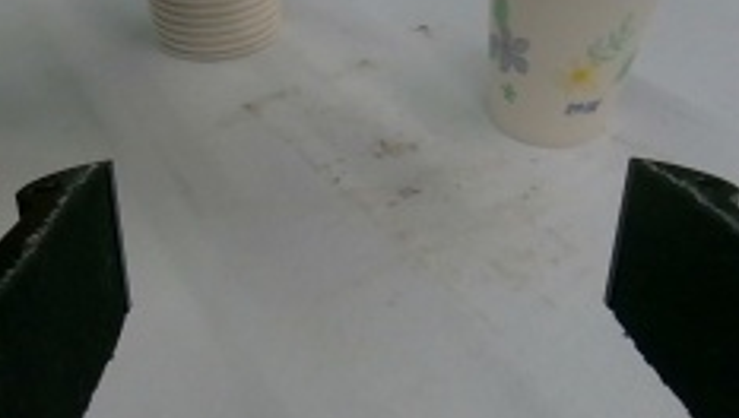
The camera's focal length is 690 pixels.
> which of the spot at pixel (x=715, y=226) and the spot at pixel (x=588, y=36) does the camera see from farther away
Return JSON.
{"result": "spot at pixel (x=588, y=36)"}
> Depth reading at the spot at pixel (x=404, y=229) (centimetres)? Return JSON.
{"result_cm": 26.8}
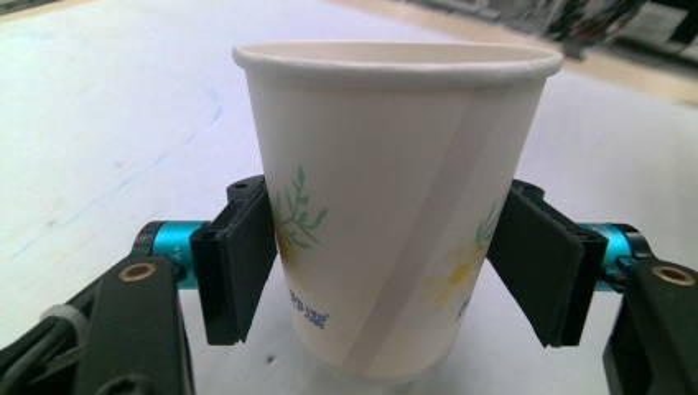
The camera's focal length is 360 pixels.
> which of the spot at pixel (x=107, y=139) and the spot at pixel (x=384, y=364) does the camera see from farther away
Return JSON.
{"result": "spot at pixel (x=107, y=139)"}
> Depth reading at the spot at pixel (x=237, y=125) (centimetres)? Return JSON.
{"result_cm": 19.9}
